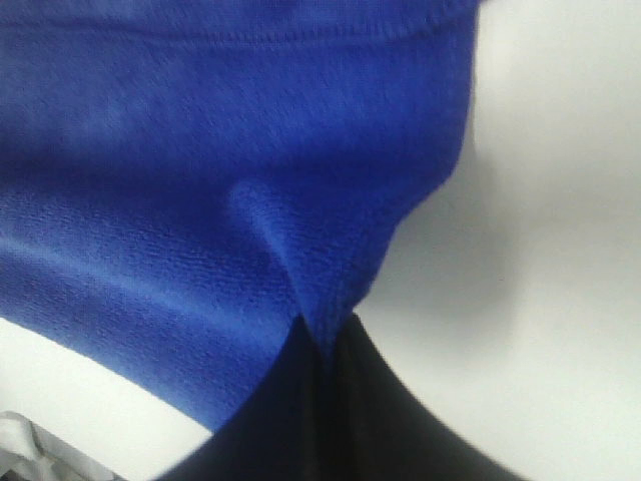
Estimate the camera's range to the spot at (x=600, y=372). Answer in m. Round it. Return JSON. -> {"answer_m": 0.14}
What's the range from the camera to the spot at (x=344, y=22) (m)? Round it. Return JSON. -> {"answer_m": 0.14}
depth from camera for the spot at (x=427, y=370)
Answer in m. Round it. Return JSON. -> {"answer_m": 0.17}
Depth check: is the spot at (x=626, y=48) in front of the spot at (x=75, y=60) from the camera's point of view? Return JSON. -> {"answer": true}
The spot at (x=519, y=448) — depth (m)? Round it. Return JSON. -> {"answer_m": 0.16}
What's the distance to the spot at (x=452, y=110) from the camera position (m)? Round it. Return JSON. -> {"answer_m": 0.13}
